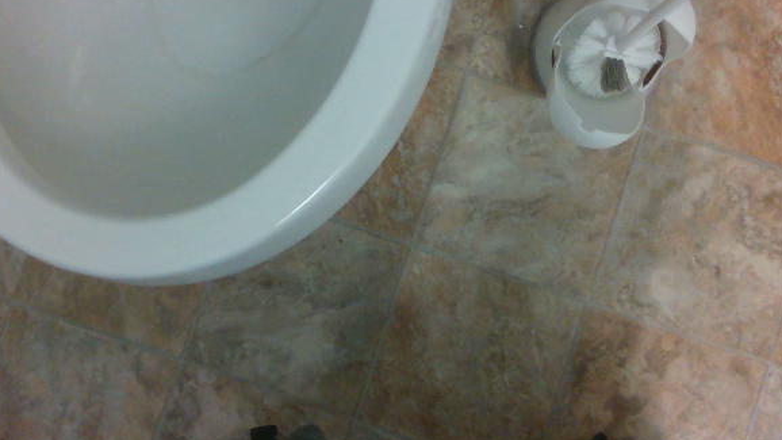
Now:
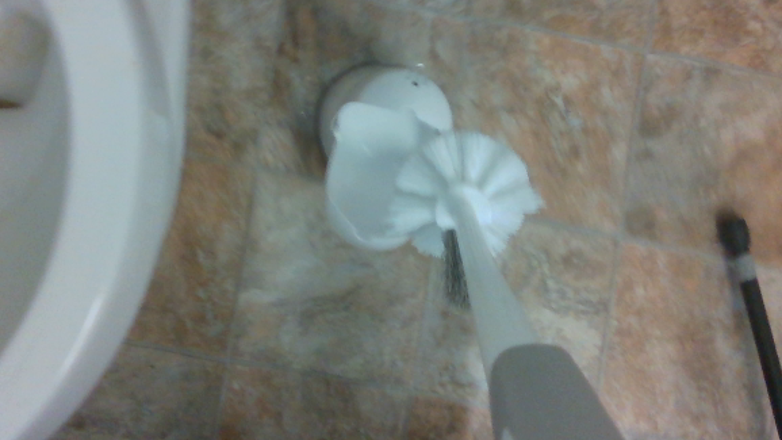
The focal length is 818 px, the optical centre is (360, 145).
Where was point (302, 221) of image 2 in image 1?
[503, 127]
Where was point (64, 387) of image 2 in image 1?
[340, 182]
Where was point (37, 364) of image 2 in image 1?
[321, 157]
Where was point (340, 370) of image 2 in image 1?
[518, 274]
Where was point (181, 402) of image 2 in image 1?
[366, 276]
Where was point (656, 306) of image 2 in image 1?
out of view
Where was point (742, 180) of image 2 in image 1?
out of view
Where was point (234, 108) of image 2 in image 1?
[456, 11]
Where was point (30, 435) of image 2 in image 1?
[305, 218]
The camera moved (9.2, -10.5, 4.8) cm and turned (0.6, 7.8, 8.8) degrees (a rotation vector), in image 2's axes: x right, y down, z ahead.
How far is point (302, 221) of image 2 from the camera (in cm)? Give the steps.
In image 1: (503, 127)
Lens distortion: small
With the camera's turn undone = (503, 127) rotated by (-0.6, -7.8, -8.8) degrees = (387, 123)
Shift in y = 123 - 221 = -98 px
Pixels from centre = 123 - 145 = -22 px
Depth = (focal length · move down - pixels from centre · move ahead) / shift = (818 · (-10.5) - (-22) · 4.8) / (-98) = (-8589 - (-105.6)) / (-98) = -8483.4 / (-98) = 86.6 cm
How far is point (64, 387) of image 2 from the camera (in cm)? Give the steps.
In image 1: (340, 182)
Lens distortion: small
With the camera's turn undone = (340, 182) rotated by (-0.6, -7.8, -8.8) degrees = (235, 202)
Shift in y = 202 - 387 = -185 px
Pixels from centre = 202 - 145 = 57 px
Depth = (focal length · move down - pixels from centre · move ahead) / shift = (818 · (-10.5) - 57 · 4.8) / (-185) = (-8589 - 273.6) / (-185) = -8862.6 / (-185) = 47.9 cm
